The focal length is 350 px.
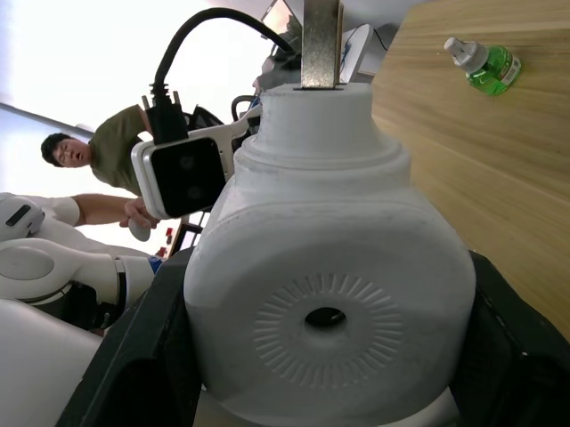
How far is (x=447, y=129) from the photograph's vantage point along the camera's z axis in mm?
421

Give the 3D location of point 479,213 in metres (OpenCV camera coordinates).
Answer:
(0.190, 0.001, 0.337)

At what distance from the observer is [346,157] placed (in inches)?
2.55

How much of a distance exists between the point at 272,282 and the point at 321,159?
0.96 inches

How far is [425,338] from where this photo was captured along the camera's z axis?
0.068 meters

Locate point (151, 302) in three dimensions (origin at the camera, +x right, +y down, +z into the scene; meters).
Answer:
(-0.026, 0.018, 0.067)

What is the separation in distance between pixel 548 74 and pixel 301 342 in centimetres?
37.9

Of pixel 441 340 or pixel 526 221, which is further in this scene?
pixel 526 221

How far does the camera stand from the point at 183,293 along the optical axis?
0.070 metres

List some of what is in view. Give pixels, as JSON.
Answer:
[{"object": "person", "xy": [97, 159]}]

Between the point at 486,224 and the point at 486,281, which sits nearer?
the point at 486,281

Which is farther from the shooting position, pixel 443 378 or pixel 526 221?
pixel 526 221

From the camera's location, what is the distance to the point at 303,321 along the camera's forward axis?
70mm

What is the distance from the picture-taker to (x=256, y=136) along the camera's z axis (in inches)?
2.85

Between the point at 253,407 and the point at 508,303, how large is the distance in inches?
2.23

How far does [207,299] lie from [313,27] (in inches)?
2.26

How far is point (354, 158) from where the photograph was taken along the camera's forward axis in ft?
0.212

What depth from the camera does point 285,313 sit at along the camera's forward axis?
0.222 feet
